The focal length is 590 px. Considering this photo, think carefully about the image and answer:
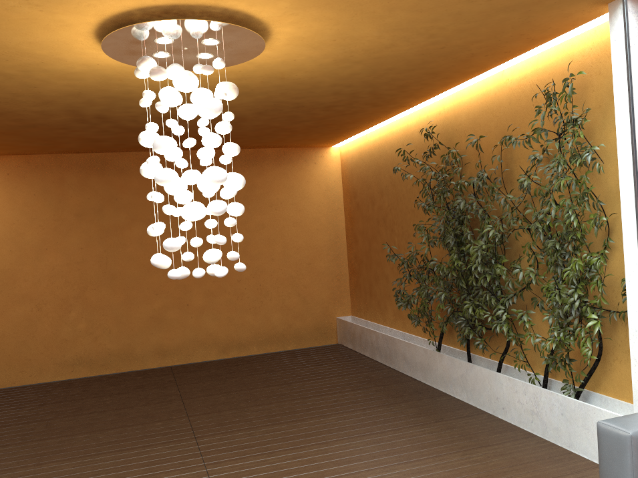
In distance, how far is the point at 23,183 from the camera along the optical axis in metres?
7.72

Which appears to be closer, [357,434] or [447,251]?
[357,434]

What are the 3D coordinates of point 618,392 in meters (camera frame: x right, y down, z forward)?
(2.09, 1.07, 4.14)

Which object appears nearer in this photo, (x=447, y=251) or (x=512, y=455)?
(x=512, y=455)

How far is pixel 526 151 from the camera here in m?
4.90

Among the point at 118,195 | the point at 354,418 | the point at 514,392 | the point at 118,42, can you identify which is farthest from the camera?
the point at 118,195

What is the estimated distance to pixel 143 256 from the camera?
8.17 meters

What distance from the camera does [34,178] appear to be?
7.76m

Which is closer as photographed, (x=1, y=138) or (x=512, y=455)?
(x=512, y=455)

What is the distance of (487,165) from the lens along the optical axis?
5.44m

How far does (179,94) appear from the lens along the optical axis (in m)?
3.91

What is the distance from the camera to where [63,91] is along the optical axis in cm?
479

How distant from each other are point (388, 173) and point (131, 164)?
352 cm

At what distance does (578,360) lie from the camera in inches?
177

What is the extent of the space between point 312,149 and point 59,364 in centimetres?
463

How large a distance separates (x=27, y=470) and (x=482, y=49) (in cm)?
479

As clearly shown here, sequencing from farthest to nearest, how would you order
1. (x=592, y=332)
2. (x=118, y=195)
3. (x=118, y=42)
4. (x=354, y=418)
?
(x=118, y=195)
(x=354, y=418)
(x=592, y=332)
(x=118, y=42)

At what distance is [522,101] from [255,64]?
7.26 ft

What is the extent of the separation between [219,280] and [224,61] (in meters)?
5.16

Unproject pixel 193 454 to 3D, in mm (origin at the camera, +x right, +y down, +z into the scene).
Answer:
(-1008, 1729, 4740)

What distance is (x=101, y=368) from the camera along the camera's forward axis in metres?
7.99

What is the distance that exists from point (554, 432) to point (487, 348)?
1286 millimetres

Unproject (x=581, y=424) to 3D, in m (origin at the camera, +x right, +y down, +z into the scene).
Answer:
(1.84, 1.30, 4.16)
